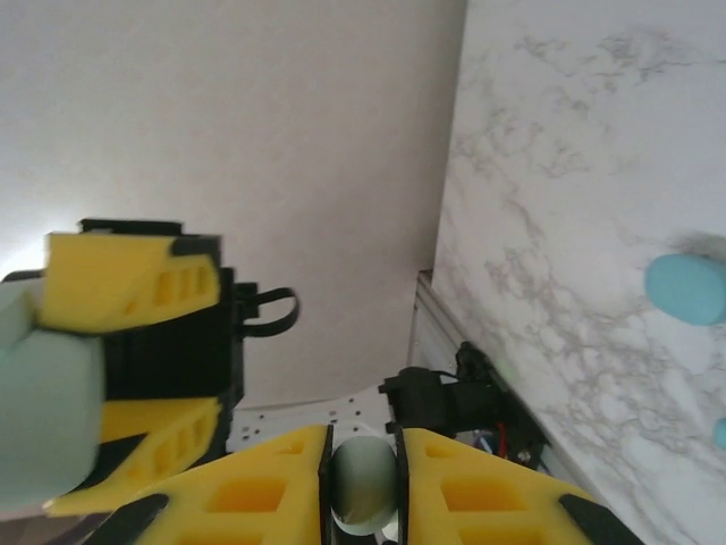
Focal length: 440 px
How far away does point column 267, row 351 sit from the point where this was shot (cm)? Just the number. 81.6
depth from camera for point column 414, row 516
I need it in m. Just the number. 0.063
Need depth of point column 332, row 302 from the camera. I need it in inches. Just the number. 31.8
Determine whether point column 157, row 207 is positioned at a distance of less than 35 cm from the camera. No
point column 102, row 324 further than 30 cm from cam No
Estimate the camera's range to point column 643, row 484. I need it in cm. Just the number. 35.3
